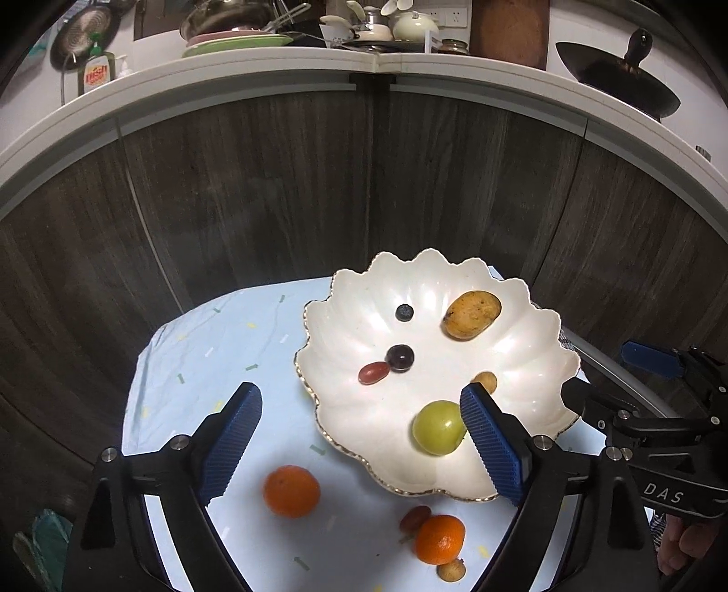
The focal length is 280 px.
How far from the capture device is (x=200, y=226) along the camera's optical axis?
13.62 inches

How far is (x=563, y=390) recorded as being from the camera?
0.406 feet

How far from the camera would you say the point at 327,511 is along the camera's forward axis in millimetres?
191

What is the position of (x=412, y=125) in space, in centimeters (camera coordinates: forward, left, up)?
(41.9, -9.2, 32.9)

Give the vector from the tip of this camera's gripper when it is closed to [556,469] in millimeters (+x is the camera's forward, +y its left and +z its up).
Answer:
(-76, -55, -10)

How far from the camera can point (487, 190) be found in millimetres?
394

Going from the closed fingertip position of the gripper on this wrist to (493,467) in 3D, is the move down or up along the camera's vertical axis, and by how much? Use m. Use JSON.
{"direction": "down", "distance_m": 0.018}

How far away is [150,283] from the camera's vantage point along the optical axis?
0.322 m

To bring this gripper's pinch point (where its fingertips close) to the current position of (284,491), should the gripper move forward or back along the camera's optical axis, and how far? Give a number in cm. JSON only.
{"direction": "forward", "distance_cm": 4.2}

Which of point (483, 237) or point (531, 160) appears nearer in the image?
point (531, 160)

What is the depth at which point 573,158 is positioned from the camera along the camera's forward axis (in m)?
0.263

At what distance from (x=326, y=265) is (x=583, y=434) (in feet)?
1.842

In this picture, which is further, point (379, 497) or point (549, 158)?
point (549, 158)

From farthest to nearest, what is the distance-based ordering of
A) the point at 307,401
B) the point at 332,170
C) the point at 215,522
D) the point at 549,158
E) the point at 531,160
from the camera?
the point at 332,170, the point at 531,160, the point at 549,158, the point at 307,401, the point at 215,522

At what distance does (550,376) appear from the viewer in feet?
0.804

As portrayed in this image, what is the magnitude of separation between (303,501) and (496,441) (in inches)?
6.56

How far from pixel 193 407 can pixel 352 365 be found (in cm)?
18.1

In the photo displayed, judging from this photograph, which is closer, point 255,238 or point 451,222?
point 255,238

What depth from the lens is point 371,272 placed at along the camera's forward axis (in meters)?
0.327

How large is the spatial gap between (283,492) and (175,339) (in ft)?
0.811

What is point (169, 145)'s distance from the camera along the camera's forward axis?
0.805ft

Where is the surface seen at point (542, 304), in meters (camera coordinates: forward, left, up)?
(0.421, -0.321, 0.008)

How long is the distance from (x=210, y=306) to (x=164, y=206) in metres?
0.157

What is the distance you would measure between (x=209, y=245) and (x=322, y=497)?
0.369m

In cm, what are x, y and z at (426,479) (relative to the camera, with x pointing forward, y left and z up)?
(18.8, -5.2, -13.5)

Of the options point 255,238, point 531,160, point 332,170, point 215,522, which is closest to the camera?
point 215,522

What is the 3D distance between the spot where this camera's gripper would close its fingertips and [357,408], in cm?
13.5
